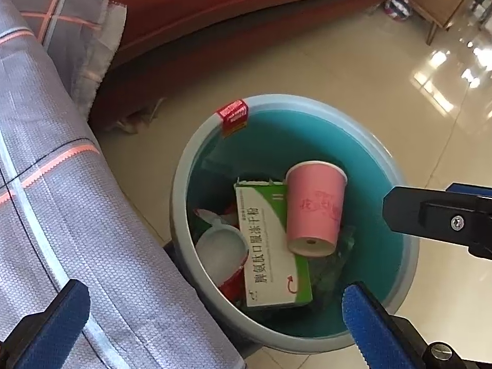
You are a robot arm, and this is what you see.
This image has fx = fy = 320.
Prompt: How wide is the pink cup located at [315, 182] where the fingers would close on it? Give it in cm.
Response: 5.8 cm

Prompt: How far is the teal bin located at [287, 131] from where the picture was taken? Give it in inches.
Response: 12.8 in

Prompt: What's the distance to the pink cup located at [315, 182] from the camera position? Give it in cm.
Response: 31.3 cm

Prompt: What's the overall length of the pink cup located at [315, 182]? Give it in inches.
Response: 4.0 in

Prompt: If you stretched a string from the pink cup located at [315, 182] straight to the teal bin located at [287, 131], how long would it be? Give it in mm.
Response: 62 mm

